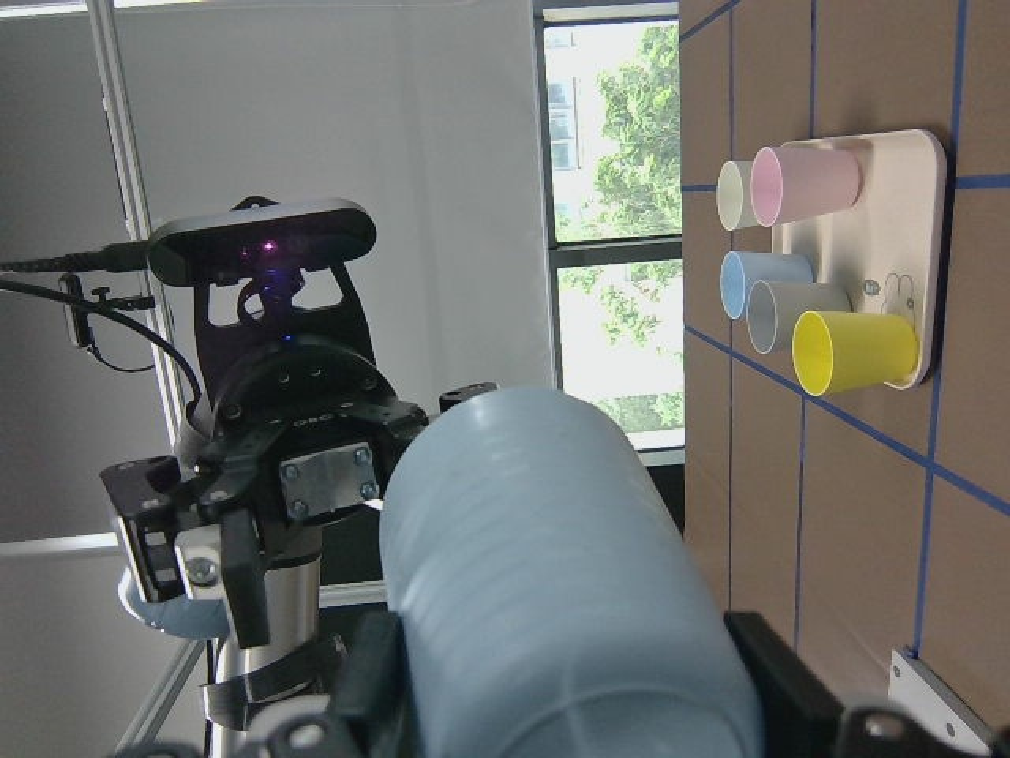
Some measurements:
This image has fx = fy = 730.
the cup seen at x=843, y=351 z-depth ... 61.4 centimetres.
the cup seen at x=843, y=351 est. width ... 6.4 centimetres.
